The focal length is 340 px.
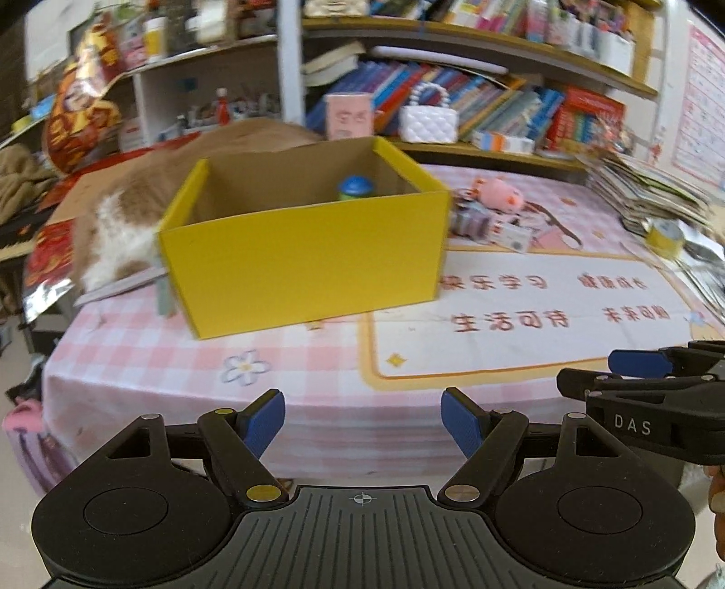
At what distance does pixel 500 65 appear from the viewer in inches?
25.39

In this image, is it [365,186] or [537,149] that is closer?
[365,186]

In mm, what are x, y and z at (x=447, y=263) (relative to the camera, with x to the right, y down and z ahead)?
(100, -58, 395)

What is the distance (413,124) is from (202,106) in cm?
59.5

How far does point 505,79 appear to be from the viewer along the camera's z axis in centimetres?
64.9

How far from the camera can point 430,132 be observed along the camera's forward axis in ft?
2.191

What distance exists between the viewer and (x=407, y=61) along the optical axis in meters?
0.620

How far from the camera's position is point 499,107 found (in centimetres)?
67.0

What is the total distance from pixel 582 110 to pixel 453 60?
40.6cm

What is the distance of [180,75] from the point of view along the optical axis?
0.725 metres

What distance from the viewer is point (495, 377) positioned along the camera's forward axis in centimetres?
27.0

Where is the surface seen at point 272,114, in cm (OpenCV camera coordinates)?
(-24.8, -52.7, 77.1)

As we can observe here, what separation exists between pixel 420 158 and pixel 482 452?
2.527 ft

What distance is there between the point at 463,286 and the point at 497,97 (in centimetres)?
60.9

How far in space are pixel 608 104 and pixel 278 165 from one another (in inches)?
35.97

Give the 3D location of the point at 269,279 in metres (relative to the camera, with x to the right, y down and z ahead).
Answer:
(-0.079, -0.027, 0.273)

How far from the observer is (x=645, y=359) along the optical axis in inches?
6.29

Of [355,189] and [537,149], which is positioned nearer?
[355,189]

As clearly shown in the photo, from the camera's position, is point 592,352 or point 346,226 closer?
point 346,226

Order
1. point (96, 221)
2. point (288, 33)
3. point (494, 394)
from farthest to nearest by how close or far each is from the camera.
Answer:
point (288, 33) > point (96, 221) > point (494, 394)

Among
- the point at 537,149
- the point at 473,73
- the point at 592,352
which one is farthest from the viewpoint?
the point at 537,149

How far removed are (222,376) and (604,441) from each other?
0.892ft

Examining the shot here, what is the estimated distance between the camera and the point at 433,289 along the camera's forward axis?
0.331m
